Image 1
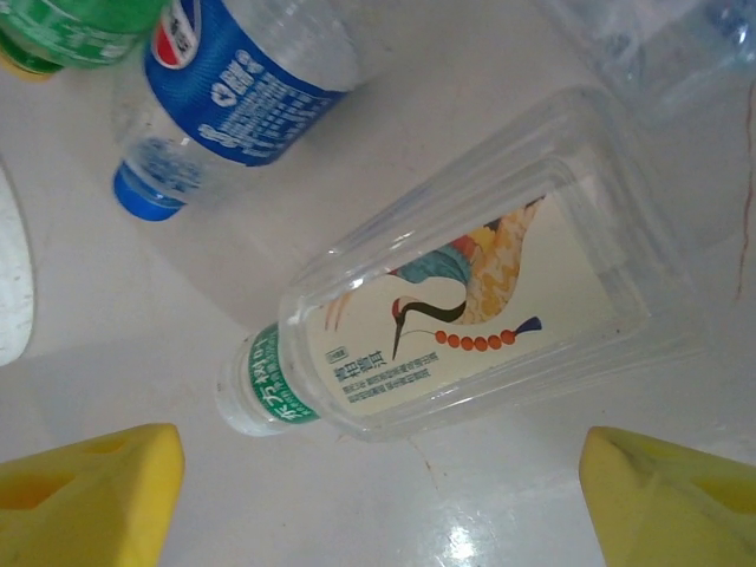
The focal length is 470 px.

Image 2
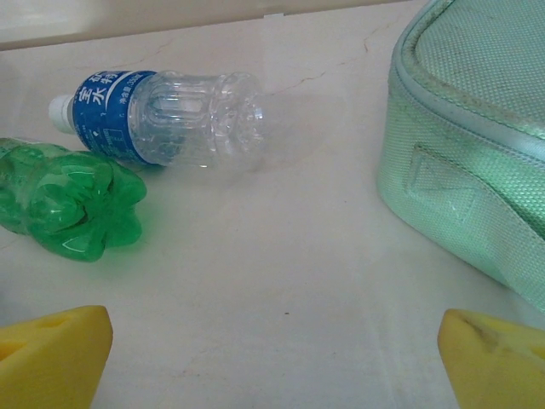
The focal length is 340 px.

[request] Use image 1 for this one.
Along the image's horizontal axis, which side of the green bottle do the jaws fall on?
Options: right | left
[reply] right
